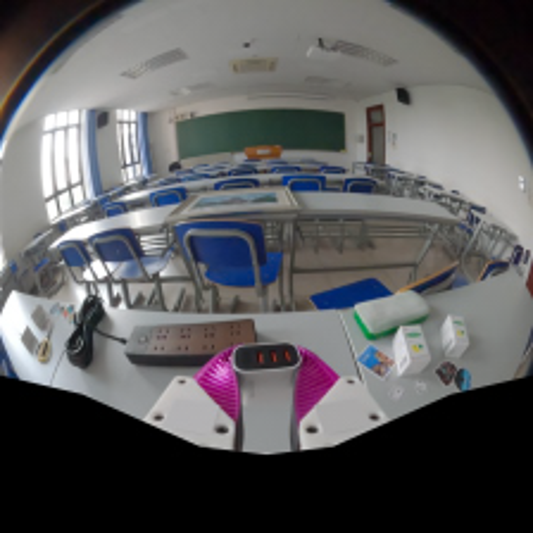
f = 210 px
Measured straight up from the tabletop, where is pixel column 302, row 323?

0 mm.

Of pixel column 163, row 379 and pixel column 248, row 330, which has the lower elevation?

Pixel column 163, row 379.

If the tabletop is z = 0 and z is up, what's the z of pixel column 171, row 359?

24 mm.

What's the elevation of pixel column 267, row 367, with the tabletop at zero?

190 mm.

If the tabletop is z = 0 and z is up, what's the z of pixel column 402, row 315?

34 mm.

